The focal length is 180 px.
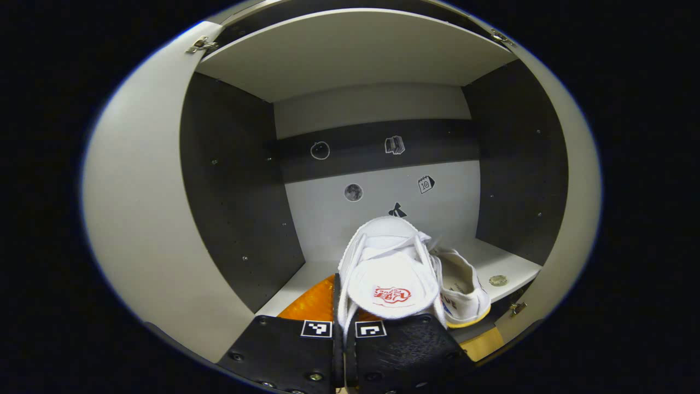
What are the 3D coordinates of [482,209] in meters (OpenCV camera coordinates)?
(0.347, 0.033, 0.356)

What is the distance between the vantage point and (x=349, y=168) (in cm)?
38.0

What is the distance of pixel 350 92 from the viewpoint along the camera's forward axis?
334 millimetres

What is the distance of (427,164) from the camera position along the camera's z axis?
0.367 metres

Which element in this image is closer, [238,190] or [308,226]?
[238,190]

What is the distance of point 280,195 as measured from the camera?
0.370 metres

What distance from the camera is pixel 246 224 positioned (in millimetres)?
234

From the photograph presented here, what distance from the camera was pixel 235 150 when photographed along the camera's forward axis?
0.715ft

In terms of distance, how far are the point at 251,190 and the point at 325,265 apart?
27.9 cm

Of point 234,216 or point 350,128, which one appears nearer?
point 234,216

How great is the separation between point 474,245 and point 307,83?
0.582m

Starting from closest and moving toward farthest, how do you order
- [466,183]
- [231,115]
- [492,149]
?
[231,115] → [492,149] → [466,183]

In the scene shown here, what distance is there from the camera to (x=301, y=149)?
373 millimetres

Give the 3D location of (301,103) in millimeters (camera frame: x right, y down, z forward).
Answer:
(-111, -255, 347)

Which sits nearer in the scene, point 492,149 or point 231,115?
point 231,115

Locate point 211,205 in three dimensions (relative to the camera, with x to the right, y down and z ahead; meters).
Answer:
(-0.167, 0.010, 0.166)

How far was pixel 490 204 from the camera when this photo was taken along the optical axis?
32.2 centimetres

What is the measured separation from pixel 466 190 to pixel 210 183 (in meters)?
0.517

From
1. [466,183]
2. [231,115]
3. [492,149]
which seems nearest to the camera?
[231,115]

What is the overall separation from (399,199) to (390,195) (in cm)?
2.5

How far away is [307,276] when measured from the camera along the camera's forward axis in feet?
1.152

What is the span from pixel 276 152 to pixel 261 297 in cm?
34.2

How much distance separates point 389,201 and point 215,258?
36.1cm
